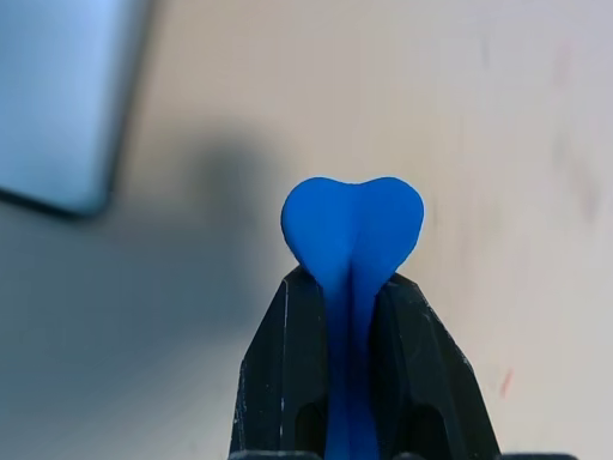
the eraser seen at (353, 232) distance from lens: 0.102 metres.
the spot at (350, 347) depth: 0.103 metres.
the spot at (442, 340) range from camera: 0.088 metres.
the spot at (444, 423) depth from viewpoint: 0.072 metres.
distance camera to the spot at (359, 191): 0.103 metres.
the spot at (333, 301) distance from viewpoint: 0.102 metres.
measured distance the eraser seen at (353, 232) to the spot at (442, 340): 0.029 metres.
